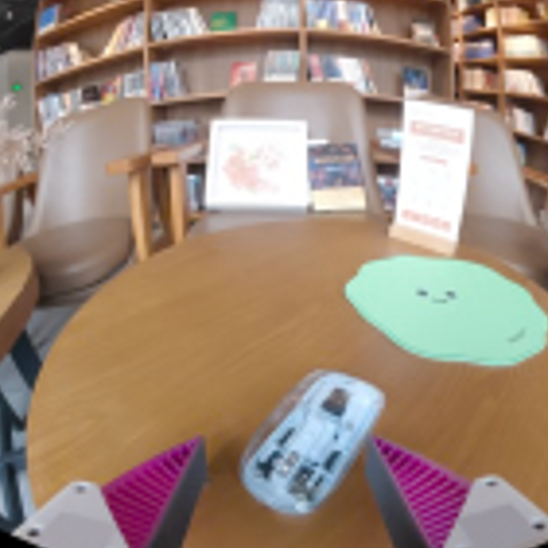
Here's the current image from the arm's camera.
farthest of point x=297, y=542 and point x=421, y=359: Point x=421, y=359.
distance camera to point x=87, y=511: 2.9 inches.
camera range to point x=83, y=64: 60.2 inches.
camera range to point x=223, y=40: 64.9 inches.
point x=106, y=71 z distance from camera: 69.8 inches.
